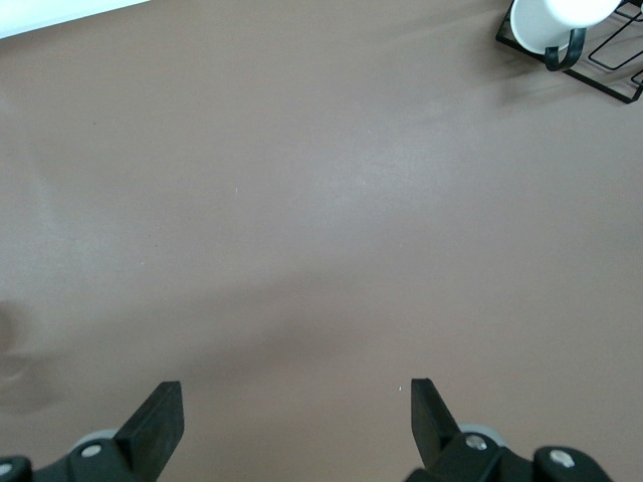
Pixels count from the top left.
(1) When you look at this picture and think about how far things are from the camera, which would you say is nearer, the point at (95,448) or the point at (189,143)?
Solution: The point at (95,448).
(2) Distance of the point at (413,89) from the lens (centimeters)? Roughly is fine.
Solution: 58 centimetres.
(3) How far from the camera would you say the point at (170,101) is (centimeters)? Roughly is fine.
Solution: 59 centimetres.
(4) Say the depth of the point at (8,348). In centimeters, please. Roughly is fine.
Solution: 62 centimetres.
(5) Along the viewing direction, how far away is the point at (56,67) (centimeters)? Roughly is fine.
Solution: 59 centimetres.
